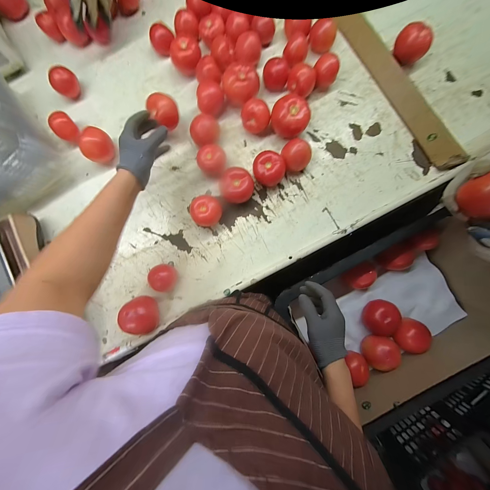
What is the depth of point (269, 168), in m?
0.481
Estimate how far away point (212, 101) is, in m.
0.496
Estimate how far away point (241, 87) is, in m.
0.489
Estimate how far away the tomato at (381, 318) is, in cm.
56.8
